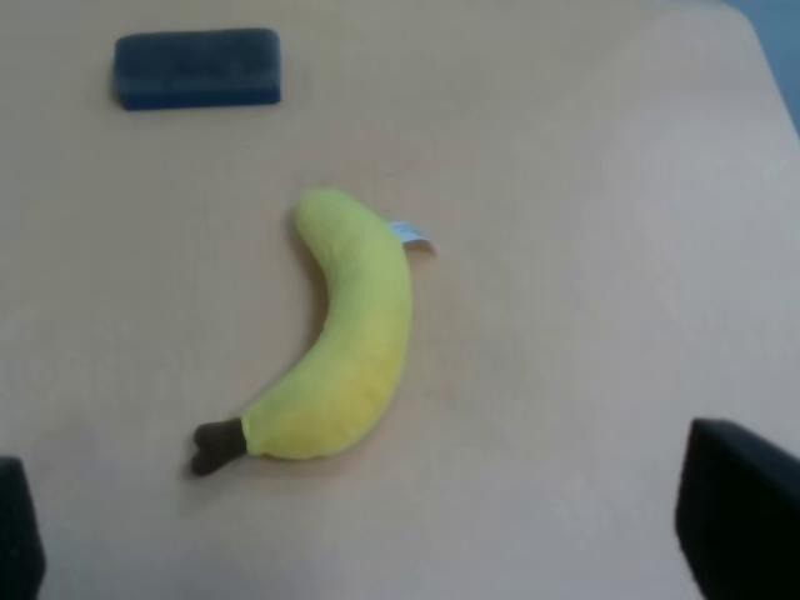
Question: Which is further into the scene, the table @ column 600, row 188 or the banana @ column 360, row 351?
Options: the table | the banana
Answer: the table

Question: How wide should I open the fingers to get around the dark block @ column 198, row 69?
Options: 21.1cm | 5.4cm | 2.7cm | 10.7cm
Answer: 5.4cm

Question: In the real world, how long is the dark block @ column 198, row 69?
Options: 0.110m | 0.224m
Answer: 0.110m

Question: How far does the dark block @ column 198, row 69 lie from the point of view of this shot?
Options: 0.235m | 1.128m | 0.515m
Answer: 0.515m

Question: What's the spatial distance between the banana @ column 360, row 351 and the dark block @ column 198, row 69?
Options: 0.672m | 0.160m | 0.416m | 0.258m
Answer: 0.258m

